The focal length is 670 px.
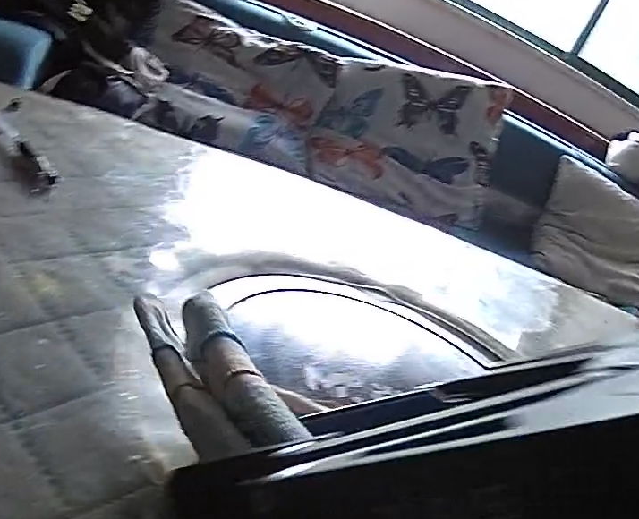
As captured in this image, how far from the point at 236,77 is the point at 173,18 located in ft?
0.905

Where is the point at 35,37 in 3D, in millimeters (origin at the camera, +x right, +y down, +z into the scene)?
(-649, -536, 1372)

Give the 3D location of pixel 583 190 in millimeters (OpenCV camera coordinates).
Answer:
(880, -264, 2137)

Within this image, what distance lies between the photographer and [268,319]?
40.4cm

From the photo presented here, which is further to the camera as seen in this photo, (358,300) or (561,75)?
(561,75)

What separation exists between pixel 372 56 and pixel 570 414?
208.3cm

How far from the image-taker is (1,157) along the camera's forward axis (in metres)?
0.461

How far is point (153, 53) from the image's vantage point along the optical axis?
1.834 metres

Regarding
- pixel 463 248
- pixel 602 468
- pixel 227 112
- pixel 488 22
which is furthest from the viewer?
pixel 488 22

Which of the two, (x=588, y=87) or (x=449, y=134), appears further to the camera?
(x=588, y=87)

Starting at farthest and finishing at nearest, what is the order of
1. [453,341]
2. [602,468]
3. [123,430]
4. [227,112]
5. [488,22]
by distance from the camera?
[488,22] > [227,112] > [453,341] > [123,430] > [602,468]

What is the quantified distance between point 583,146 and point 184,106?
158.0 cm

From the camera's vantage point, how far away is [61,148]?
51.7 cm

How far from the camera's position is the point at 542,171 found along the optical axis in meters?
2.174

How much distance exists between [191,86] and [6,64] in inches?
24.66

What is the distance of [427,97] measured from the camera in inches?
78.21

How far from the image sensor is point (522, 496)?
8.9 cm

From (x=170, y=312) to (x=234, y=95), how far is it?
1605mm

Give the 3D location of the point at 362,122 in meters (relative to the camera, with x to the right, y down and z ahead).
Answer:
(0.122, -0.415, 1.968)

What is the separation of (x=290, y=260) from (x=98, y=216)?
14.2cm

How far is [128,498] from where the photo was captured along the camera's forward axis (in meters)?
0.236

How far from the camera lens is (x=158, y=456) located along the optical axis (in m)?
0.263

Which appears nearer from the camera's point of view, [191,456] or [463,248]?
[191,456]
